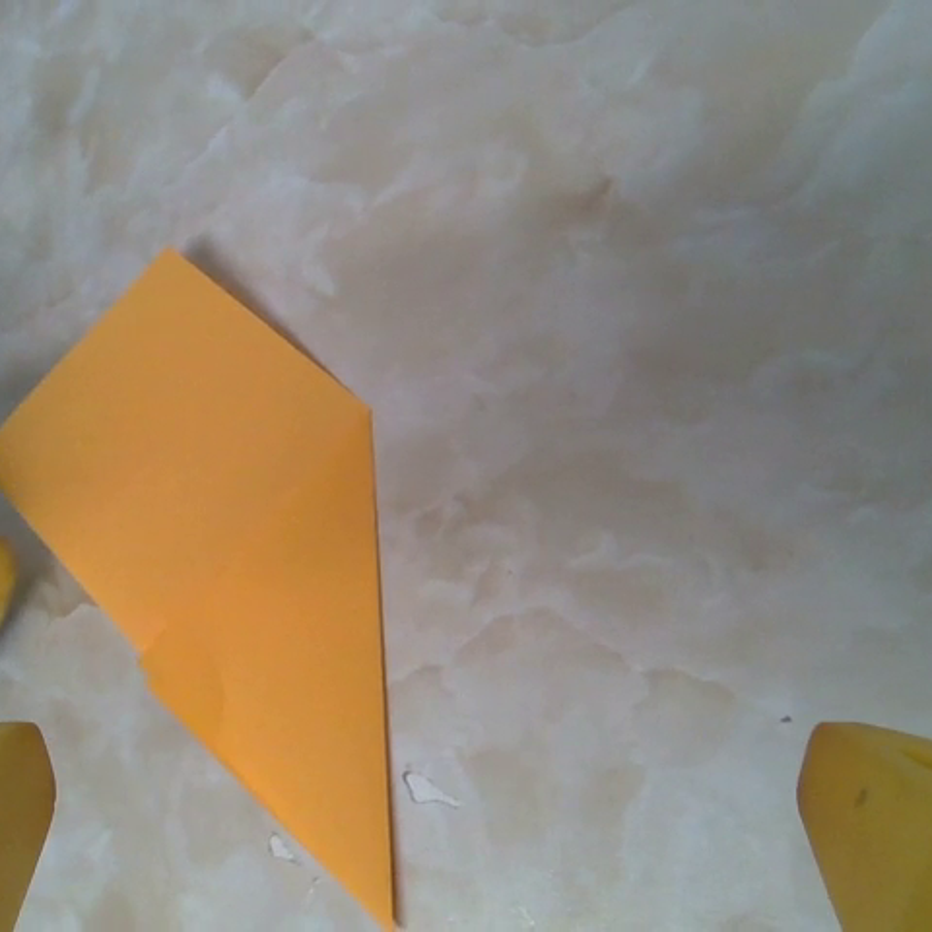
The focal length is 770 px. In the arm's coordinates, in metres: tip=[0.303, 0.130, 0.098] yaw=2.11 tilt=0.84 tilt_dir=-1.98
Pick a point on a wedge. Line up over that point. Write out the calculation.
Wedge: pixel (220, 564)
Spot straight below the gripper: (648, 702)
Gap right in the picture ≈ -0.114 m
Gap up in the picture ≈ 0.034 m
Picture right, in the arm's axes = (cos(yaw), sin(yaw)) = (cos(2.11), sin(2.11)) = (-0.513, 0.858)
Picture up, in the arm's axes = (-sin(yaw), cos(yaw)) = (-0.858, -0.513)
Move = gap right × picture right + gap up × picture up = -0.114 × (-0.513, 0.858) + 0.034 × (-0.858, -0.513) = (0.029, -0.115) m
Target = tip + move = (0.303, 0.130) + (0.029, -0.115) = (0.332, 0.015) m
Distance to move = √(0.029² + (-0.115)²) = 0.119 m
Lined up to begin with (within 0.02 m)? 0.119 ≥ 0.02, so no
